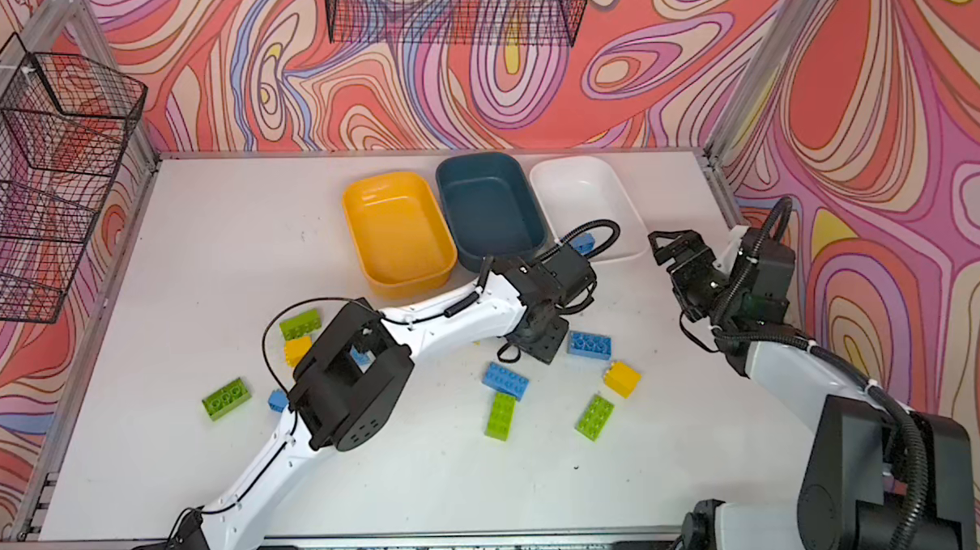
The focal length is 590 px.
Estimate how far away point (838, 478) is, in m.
0.444
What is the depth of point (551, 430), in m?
0.869
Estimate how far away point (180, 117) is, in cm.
121.3
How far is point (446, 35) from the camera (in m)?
1.096
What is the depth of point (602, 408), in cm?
89.0
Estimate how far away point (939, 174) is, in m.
0.750
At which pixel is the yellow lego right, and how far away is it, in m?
(620, 378), 0.909 m
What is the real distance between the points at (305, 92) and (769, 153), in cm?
89.4
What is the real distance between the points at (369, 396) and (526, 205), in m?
0.619
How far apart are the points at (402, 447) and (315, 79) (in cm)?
68.8
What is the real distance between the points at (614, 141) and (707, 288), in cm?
56.3
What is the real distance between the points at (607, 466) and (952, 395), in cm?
42.4
